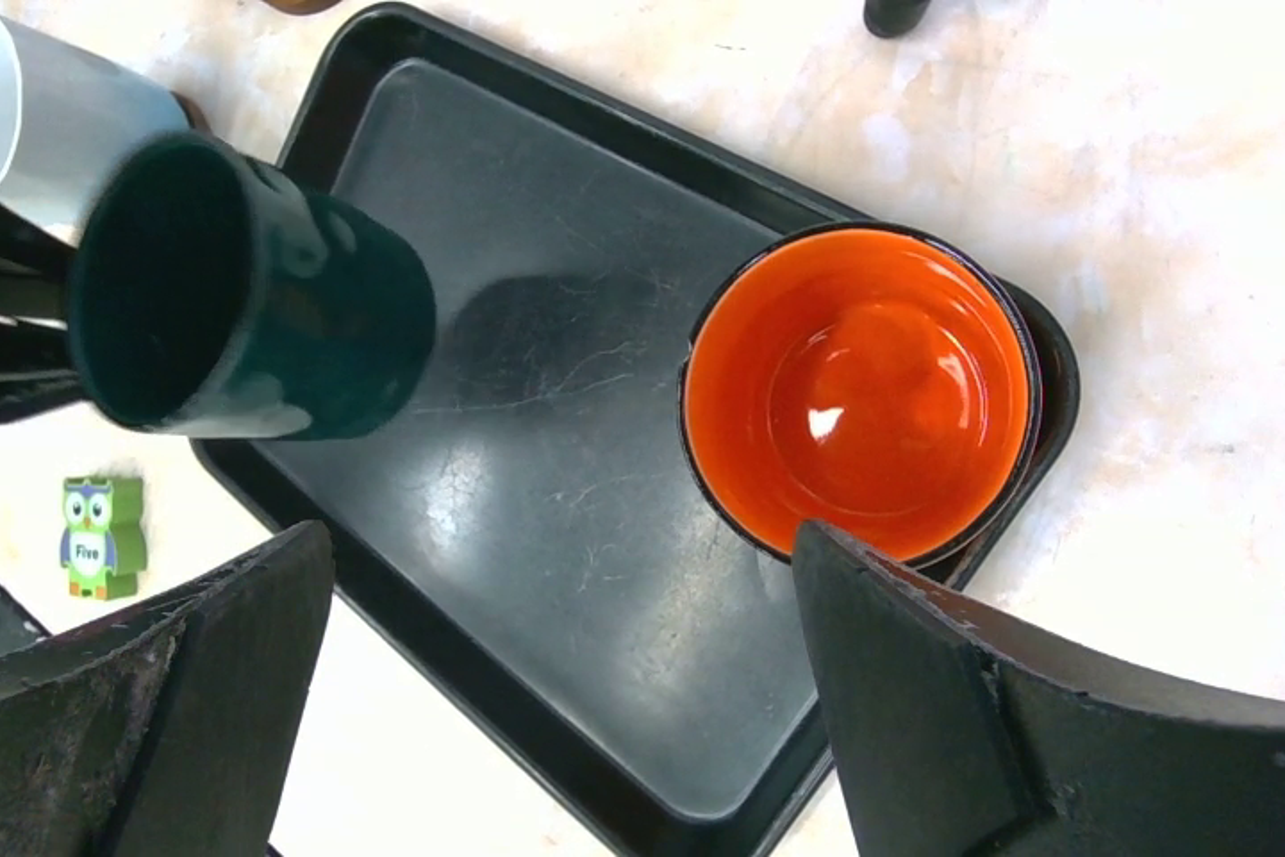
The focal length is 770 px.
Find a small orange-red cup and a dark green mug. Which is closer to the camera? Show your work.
Small orange-red cup: at (862, 361), depth ~ 26.5 cm
Dark green mug: at (252, 299), depth ~ 21.2 cm
Comparison: 21.2 < 26.5
Answer: dark green mug
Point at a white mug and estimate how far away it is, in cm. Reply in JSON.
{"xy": [38, 115], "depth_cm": 34.2}
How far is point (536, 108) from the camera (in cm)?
32.7
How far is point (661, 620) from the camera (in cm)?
30.6
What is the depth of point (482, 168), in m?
0.34
